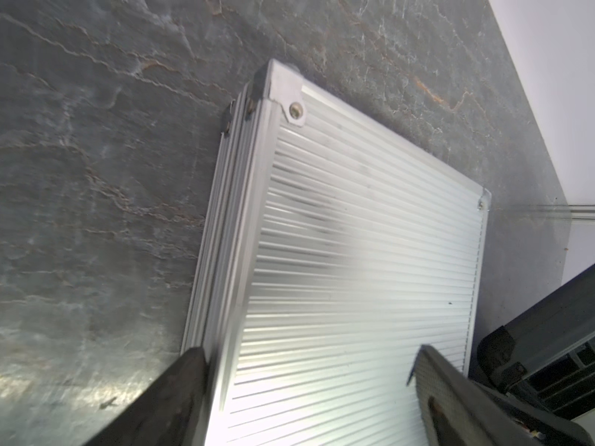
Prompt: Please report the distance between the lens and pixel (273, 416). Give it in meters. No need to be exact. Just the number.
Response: 0.11

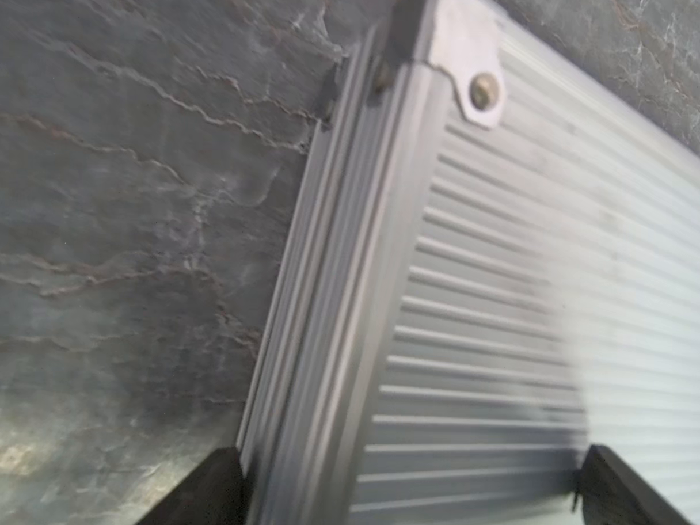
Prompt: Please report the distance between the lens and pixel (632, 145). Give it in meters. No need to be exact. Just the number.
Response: 0.09

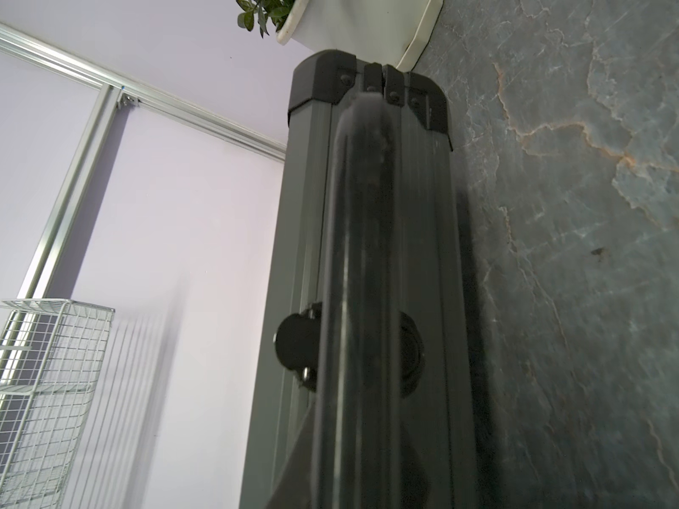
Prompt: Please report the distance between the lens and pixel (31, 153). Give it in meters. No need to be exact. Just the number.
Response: 0.52

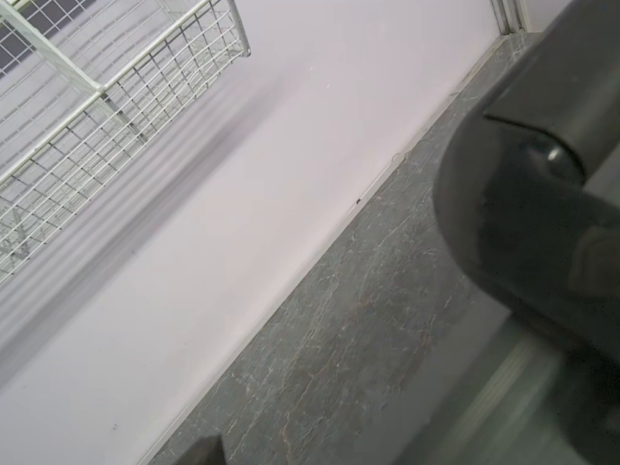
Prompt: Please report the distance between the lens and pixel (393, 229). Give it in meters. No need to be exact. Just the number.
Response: 0.50

